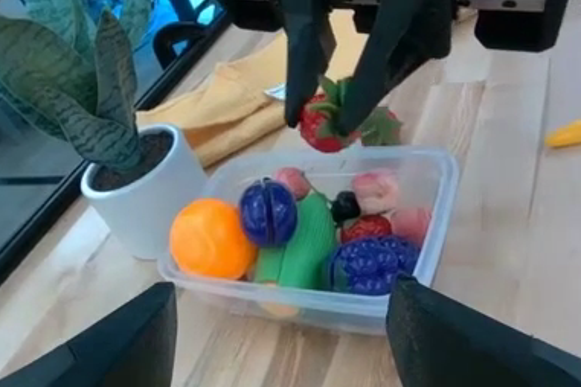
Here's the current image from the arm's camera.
Q: In a mirror-image copy of this photo, is the red toy strawberry seen at 371,226 to the right or left of the orange toy fruit seen at 212,249?
A: left
Q: In this photo, which way should my eyes move to go from the red toy strawberry seen at 371,226 to the purple eggplant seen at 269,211, left or right?
A: left
Q: If you stood in front of the camera looking at it, would the white pot seen at 138,207 be on your left?
A: no
